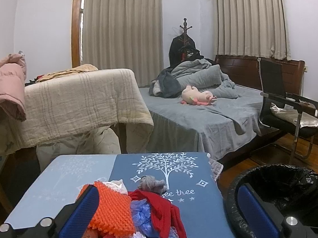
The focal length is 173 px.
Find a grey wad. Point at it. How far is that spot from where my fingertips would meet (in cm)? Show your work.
Where the fingertips would meet: pixel (167, 180), depth: about 13.1 cm
Grey wad: pixel (151, 183), depth: about 40.6 cm
Ahead = object depth - fingertip depth = 40.6 - 13.1 = 27.5 cm
Right of the fingertips: about -4.0 cm
Down from the fingertips: about 8.1 cm
Straight-line distance = sqrt(ahead^2 + right^2 + down^2) = sqrt(27.5^2 + (-4.0)^2 + 8.1^2) = 28.9 cm
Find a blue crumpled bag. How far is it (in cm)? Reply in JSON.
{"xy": [141, 212], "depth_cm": 29.4}
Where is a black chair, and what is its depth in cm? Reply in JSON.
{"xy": [272, 77], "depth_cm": 129.3}
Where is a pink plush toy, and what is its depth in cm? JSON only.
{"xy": [196, 96], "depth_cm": 141.6}
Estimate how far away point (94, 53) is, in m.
2.27
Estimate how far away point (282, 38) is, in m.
1.85
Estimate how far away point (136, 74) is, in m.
2.79
